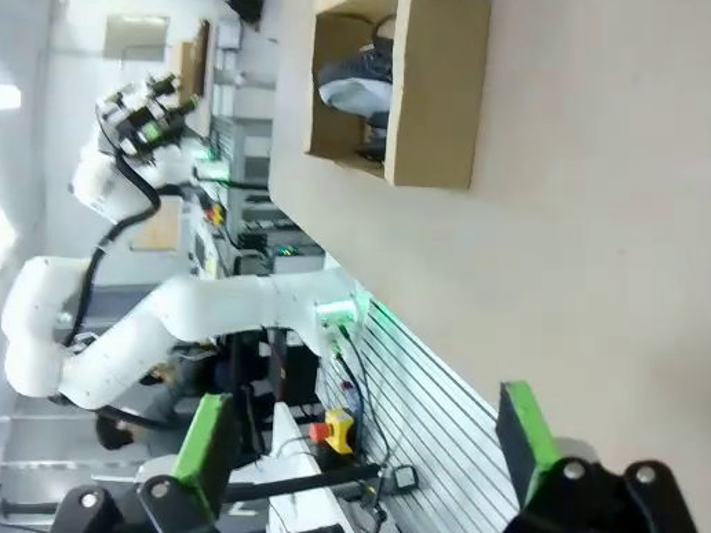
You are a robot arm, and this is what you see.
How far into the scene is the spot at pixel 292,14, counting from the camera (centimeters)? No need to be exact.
about 94 centimeters
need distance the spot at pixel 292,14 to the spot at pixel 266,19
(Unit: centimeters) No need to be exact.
about 393 centimeters
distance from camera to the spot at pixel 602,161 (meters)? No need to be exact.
about 0.31 meters
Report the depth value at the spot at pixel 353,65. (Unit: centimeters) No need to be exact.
about 45 centimeters
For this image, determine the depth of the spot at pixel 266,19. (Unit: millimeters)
about 4331 millimeters
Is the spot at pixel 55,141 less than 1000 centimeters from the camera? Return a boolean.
true
